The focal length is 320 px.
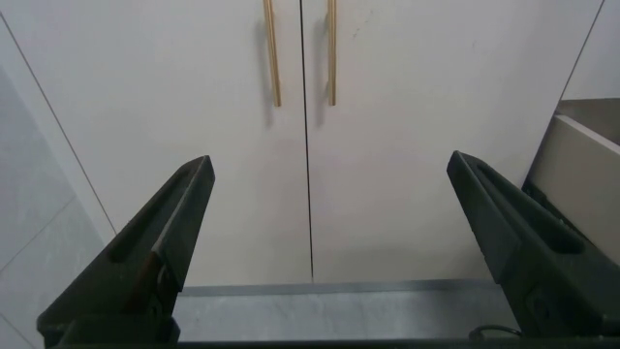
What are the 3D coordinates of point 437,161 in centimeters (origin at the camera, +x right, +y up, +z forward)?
(23.2, 3.5, 56.9)

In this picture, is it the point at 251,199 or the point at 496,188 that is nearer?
the point at 496,188

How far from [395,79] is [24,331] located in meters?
0.676

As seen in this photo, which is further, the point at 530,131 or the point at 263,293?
the point at 263,293

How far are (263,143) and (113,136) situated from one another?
0.799 ft

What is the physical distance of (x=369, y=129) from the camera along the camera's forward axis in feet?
1.727

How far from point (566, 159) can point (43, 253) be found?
87.3cm

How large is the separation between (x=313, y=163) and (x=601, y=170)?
0.435 meters

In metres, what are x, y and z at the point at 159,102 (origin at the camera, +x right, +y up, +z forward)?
(-0.230, 0.121, 0.482)

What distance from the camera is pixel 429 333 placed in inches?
30.58

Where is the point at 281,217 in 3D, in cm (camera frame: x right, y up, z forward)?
(-5.6, -7.4, 63.8)

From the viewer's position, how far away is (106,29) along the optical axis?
1.372 feet

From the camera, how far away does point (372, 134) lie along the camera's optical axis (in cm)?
53.3

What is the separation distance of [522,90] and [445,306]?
1.923 feet

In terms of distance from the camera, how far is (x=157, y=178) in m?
0.566

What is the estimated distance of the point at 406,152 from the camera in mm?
556

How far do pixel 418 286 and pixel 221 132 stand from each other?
0.673 meters

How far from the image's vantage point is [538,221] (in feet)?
0.292

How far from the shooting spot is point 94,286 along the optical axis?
0.229 ft

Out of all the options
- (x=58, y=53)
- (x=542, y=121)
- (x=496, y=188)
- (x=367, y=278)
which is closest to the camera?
(x=496, y=188)

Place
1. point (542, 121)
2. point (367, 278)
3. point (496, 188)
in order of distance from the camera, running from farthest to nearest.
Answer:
point (367, 278) → point (542, 121) → point (496, 188)

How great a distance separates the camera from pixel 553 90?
1.634 ft

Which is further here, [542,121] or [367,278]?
[367,278]
